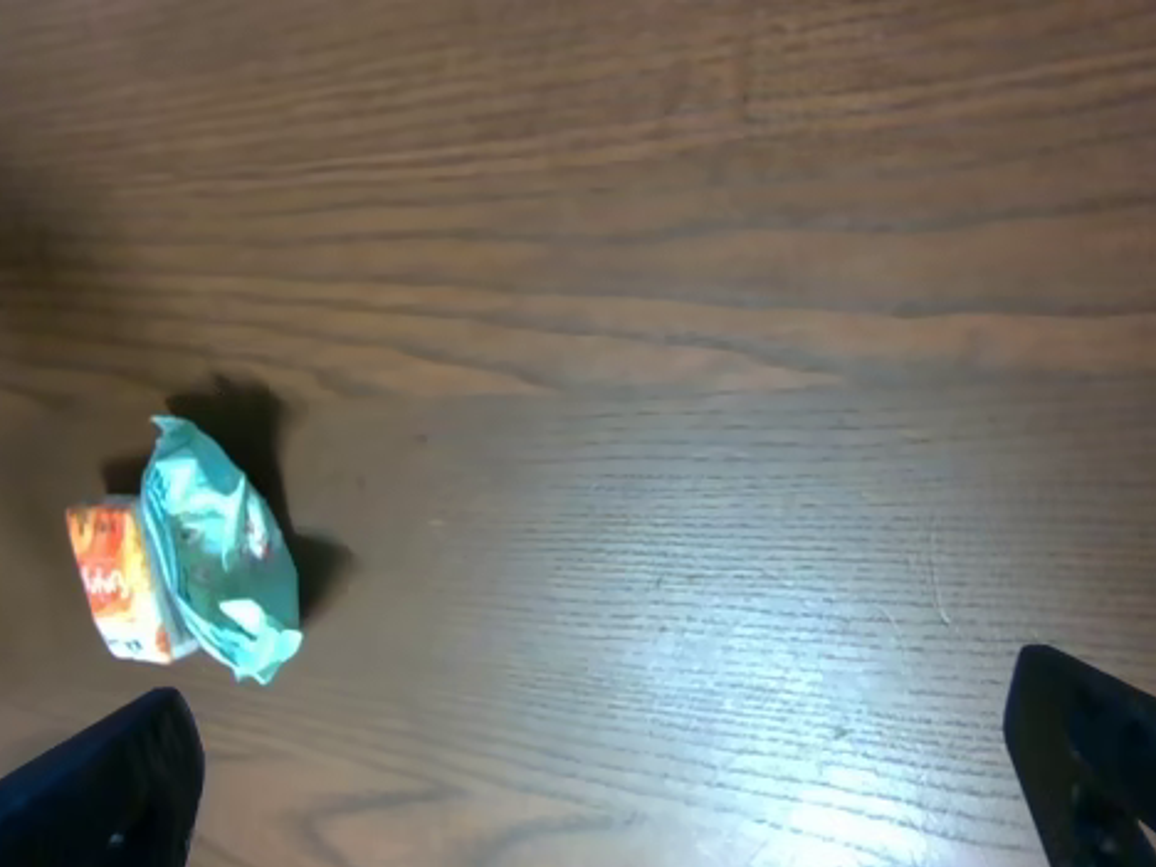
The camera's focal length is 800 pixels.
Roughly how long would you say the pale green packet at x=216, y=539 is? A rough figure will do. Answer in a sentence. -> Measured along its longest side, the pale green packet at x=216, y=539 is about 12 centimeters.
